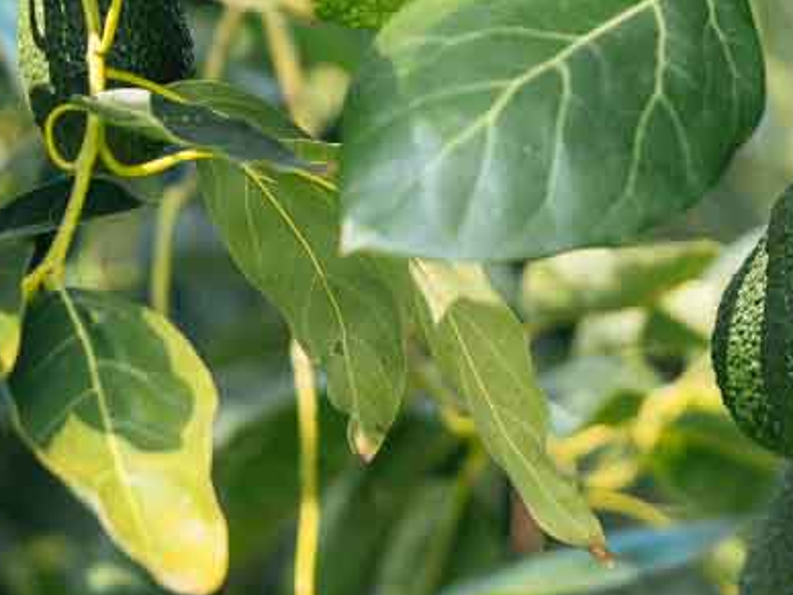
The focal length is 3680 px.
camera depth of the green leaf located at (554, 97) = 105.2cm
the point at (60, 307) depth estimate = 112.3cm
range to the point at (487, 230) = 101.1cm
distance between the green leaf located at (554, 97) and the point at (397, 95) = 4.7cm
